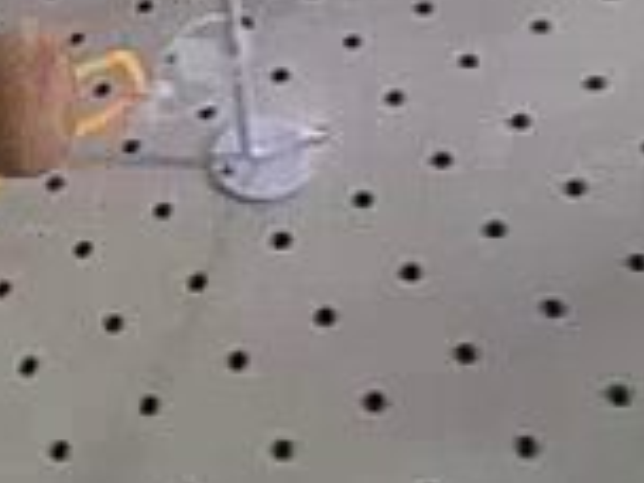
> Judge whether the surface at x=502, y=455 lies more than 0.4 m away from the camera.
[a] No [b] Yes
[a]
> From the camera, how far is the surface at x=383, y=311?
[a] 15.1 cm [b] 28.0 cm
[b]
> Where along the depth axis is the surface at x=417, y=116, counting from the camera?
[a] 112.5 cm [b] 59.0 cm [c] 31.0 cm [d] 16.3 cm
[c]
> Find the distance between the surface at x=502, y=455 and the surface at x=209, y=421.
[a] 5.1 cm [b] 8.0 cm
[b]
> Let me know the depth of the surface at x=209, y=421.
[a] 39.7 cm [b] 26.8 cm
[b]
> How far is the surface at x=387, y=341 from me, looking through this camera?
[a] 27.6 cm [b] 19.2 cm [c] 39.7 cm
[a]
